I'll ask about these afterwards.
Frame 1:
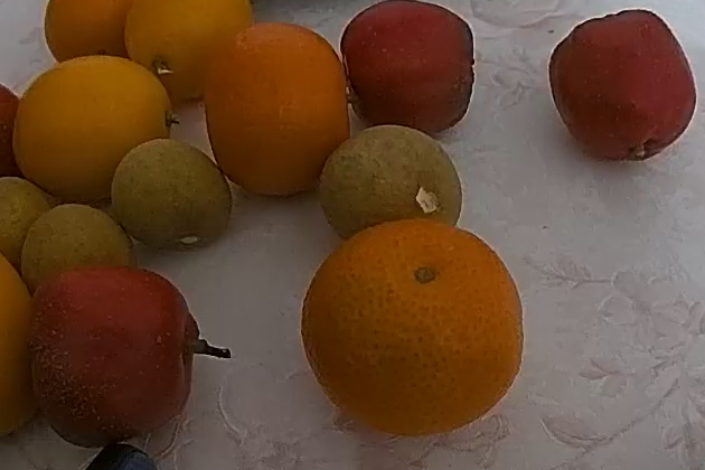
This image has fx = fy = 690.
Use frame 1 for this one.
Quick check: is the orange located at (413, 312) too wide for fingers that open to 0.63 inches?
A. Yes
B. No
A
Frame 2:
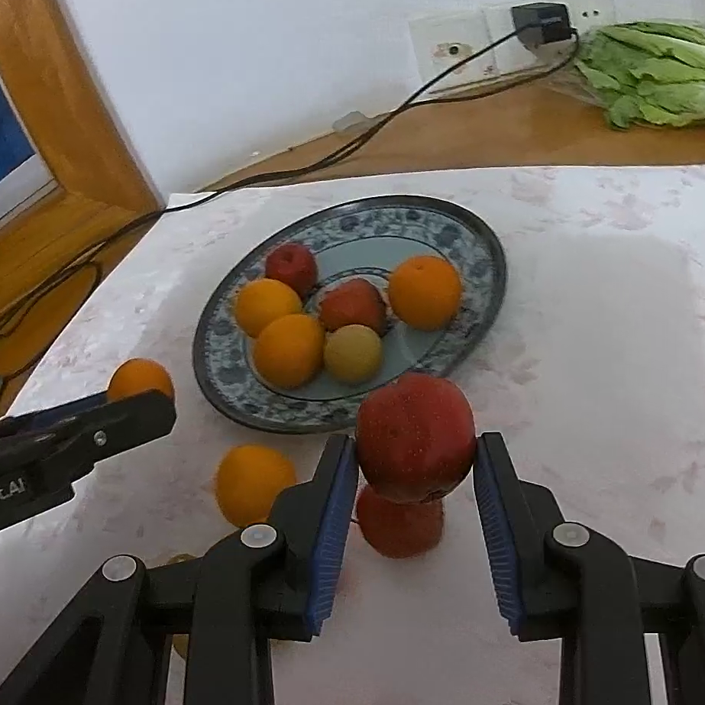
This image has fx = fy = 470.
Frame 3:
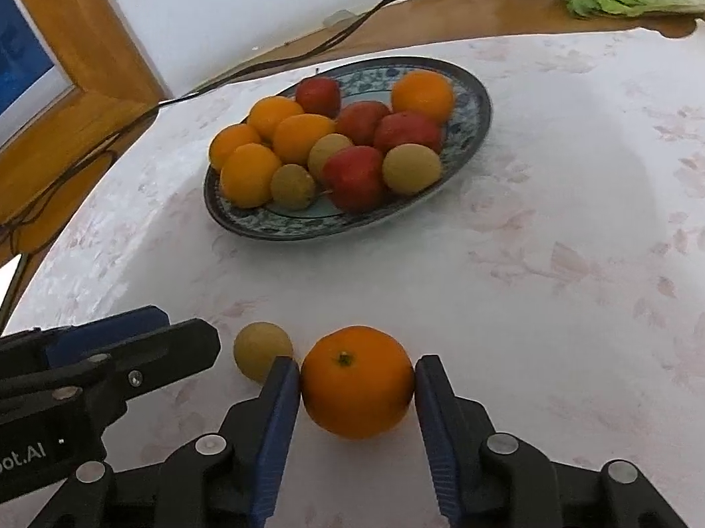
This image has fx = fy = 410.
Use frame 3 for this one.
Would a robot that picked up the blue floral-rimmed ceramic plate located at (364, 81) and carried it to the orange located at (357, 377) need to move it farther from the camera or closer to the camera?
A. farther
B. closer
B
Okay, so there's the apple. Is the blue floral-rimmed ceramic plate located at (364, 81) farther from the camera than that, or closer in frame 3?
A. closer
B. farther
B
